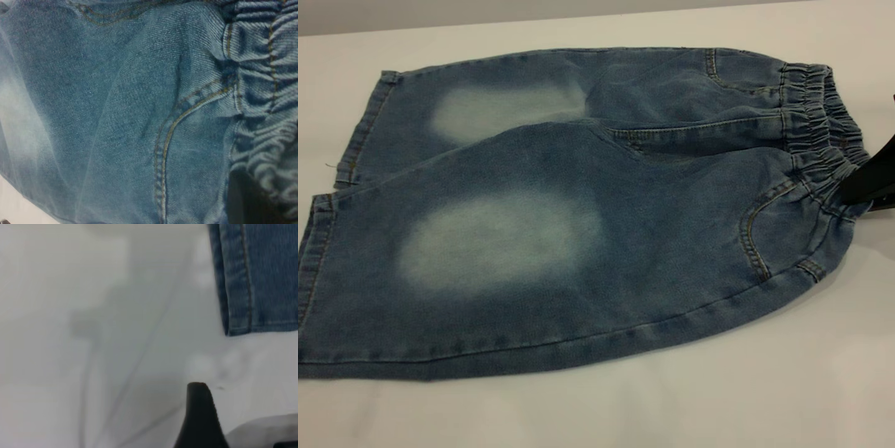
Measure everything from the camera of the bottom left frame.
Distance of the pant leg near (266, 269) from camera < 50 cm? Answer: Yep
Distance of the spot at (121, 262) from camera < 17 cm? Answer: Nope
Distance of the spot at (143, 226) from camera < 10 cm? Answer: Nope
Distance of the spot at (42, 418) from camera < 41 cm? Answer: Yep
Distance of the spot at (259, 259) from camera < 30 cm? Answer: Yep
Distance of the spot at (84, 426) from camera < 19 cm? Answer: Nope
